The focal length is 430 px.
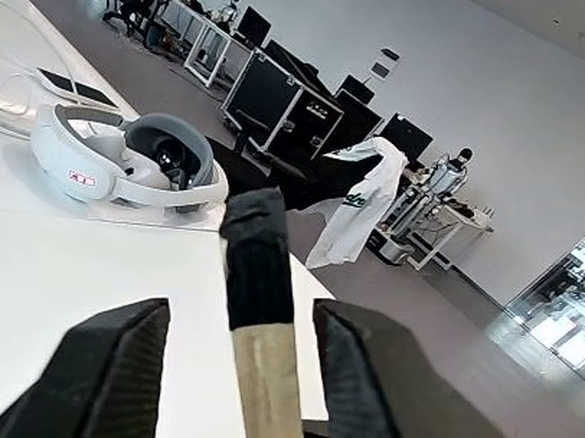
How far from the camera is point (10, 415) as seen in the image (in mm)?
53

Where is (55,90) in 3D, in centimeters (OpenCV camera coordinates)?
(-40.7, -22.1, 74.4)

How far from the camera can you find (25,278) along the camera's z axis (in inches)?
14.13

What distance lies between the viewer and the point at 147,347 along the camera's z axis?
0.078m

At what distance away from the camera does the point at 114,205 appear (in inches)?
22.30

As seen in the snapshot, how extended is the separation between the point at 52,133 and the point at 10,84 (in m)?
0.254

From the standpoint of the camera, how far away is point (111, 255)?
0.466 meters

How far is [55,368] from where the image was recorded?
6.1 cm

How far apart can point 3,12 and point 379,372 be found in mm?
1211

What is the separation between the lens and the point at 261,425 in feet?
0.347

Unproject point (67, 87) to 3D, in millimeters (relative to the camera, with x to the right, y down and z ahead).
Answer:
(-410, -239, 792)

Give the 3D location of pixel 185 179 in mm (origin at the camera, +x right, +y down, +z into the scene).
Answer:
(-172, -63, 697)

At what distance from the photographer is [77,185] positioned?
1.618 ft

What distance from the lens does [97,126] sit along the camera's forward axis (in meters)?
0.634

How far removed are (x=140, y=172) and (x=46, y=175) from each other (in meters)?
0.117
